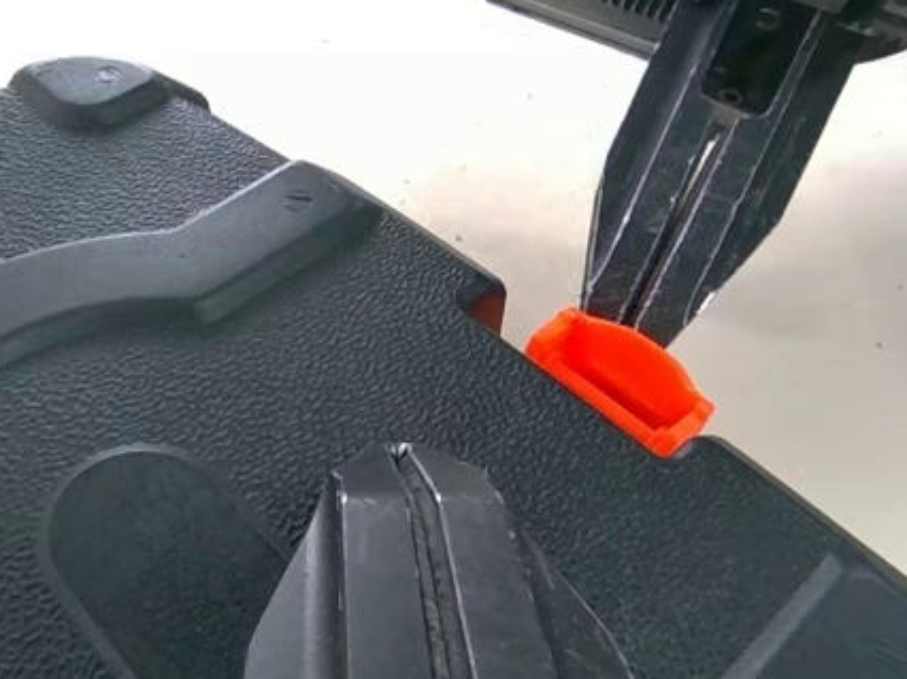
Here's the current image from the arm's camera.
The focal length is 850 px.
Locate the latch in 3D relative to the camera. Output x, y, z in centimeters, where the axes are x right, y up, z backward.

4.4, 0.9, -12.7

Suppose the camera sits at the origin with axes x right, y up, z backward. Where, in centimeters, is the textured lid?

-2.9, -2.1, -9.5

